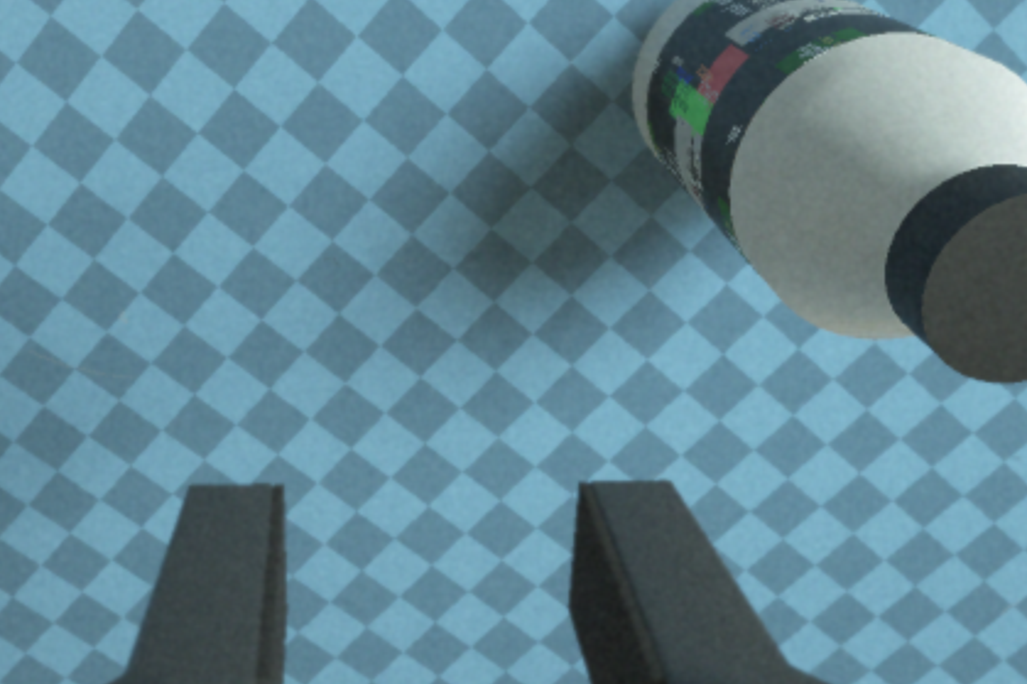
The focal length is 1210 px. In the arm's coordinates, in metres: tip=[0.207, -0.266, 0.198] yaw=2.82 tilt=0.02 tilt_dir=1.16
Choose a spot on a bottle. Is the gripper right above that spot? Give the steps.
Bottle: at (881, 175)
Spot straight below the gripper: (374, 109)
Error right in the picture ≈ 0.076 m
Error up in the picture ≈ 0.018 m, after correcting for the viewing angle (in raw pixels, the point is below the landing spot)
Picture right, in the arm's axes = (cos(yaw), sin(yaw)) = (cos(2.82), sin(2.82)) = (-0.949, 0.316)
Picture up, in the arm's axes = (-sin(yaw), cos(yaw)) = (-0.316, -0.949)
Move = error right · picture right + error up · picture up = 0.076 · (-0.949, 0.316) + 0.018 · (-0.316, -0.949) = (-0.078, 0.007) m
Target = tip + move = (0.207, -0.266) + (-0.078, 0.007) = (0.129, -0.259) m
Length of the move = √((-0.078)² + 0.007²) = 0.078 m
Lined up (within 0.02 m)? 0.078 ≥ 0.02, so no
